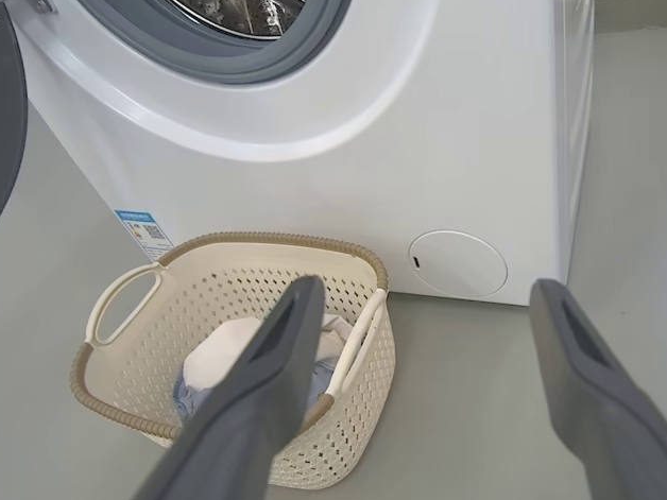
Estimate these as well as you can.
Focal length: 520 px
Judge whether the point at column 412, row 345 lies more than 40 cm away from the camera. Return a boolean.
true
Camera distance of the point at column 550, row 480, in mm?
That's 421 mm.
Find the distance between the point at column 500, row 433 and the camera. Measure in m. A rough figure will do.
It's about 0.46 m away.
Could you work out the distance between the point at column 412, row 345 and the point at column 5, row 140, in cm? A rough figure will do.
Best guess: 44 cm.
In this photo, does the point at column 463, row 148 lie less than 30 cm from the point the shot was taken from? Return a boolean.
false
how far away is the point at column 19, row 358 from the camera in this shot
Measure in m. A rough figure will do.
I'd say 0.77 m.
